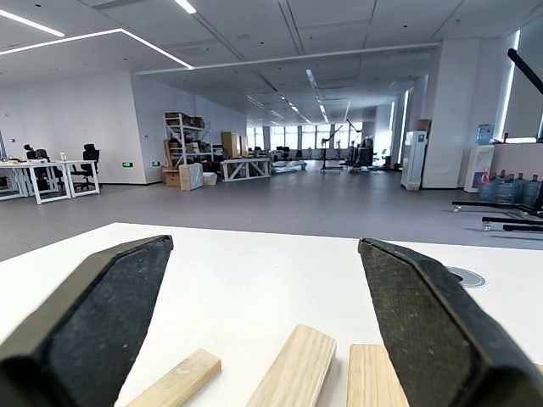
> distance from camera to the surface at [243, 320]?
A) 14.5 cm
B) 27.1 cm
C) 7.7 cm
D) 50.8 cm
B)
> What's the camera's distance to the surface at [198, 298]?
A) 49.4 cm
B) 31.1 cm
B)
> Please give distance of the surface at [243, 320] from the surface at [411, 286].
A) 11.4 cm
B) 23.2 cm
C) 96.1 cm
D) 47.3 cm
B)
